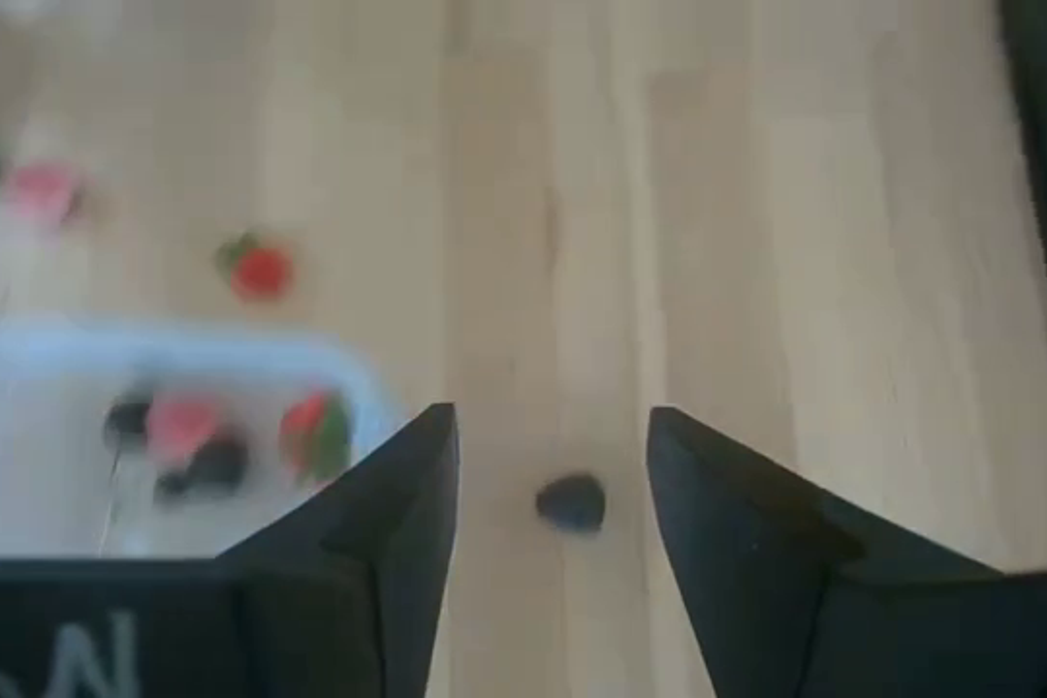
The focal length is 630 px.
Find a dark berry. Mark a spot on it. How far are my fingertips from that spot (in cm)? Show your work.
Where the fingertips would meet: at (555, 456), depth ≈ 10.9 cm
Dark berry: at (571, 503), depth ≈ 25.0 cm
Ahead = object depth − fingertip depth = 25.0 − 10.9 = 14.1 cm
Right of the fingertips ≈ 2.0 cm
Down from the fingertips ≈ 4.3 cm
Straight-line distance = √(ahead² + right² + down²) = √(14.1² + 2.0² + 4.3²) = 14.9 cm
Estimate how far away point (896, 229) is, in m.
0.25
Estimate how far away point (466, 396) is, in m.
0.27
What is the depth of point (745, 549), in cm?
7.2
